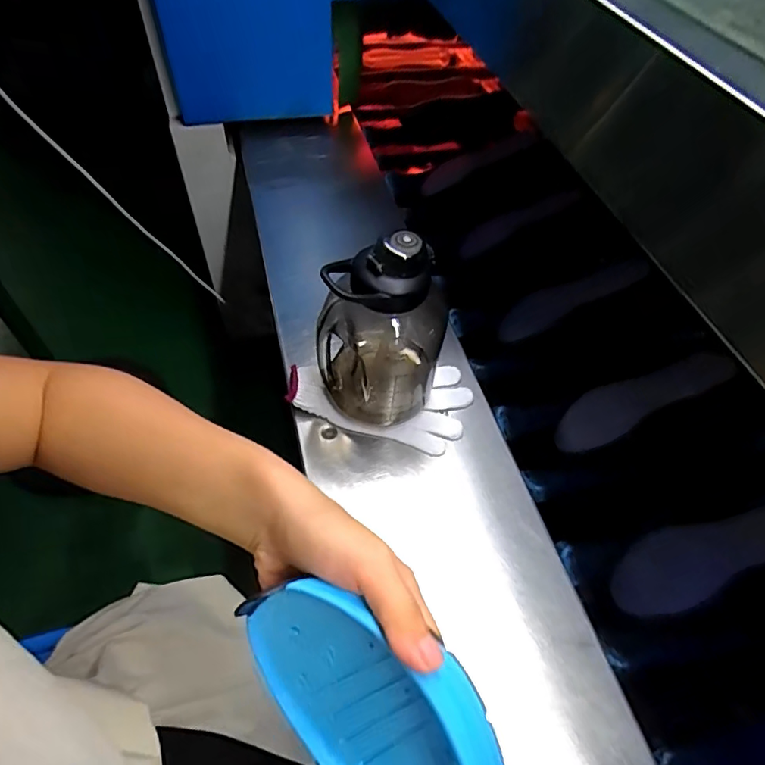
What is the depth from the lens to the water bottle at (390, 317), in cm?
55.2
